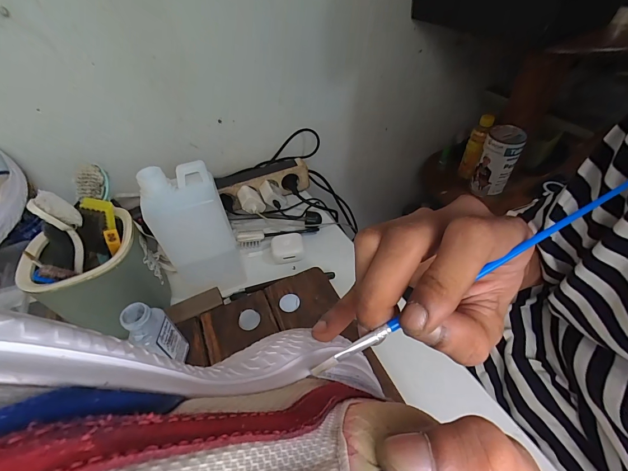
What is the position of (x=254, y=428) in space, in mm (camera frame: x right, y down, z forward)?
(-15, 51, 82)

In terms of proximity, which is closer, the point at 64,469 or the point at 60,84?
the point at 64,469

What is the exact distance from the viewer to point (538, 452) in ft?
1.092

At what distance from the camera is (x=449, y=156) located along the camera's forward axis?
0.963 metres

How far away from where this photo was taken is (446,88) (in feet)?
3.050

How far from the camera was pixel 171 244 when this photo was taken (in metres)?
0.401

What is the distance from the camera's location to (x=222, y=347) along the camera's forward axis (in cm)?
38.3

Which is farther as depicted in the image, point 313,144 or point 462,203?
point 313,144

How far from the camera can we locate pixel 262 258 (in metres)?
0.539

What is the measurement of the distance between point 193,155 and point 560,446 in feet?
2.384

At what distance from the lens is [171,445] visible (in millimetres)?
65

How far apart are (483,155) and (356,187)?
414mm

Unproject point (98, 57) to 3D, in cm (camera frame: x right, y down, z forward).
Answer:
(-33.3, -27.4, 48.4)

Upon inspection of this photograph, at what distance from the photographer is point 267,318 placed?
41.4 centimetres

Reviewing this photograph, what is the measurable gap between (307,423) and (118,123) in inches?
24.50

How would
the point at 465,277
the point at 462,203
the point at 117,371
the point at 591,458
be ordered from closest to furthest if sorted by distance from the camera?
the point at 117,371 → the point at 465,277 → the point at 462,203 → the point at 591,458

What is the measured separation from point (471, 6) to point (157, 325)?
70.1 cm

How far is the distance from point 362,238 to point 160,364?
0.322ft

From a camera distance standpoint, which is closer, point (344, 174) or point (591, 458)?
point (591, 458)

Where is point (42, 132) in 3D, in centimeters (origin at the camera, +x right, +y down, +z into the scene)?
(-43.7, -16.7, 50.6)

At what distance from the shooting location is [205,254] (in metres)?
0.431

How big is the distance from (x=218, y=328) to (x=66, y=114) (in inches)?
17.16

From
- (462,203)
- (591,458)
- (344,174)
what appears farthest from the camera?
(344,174)
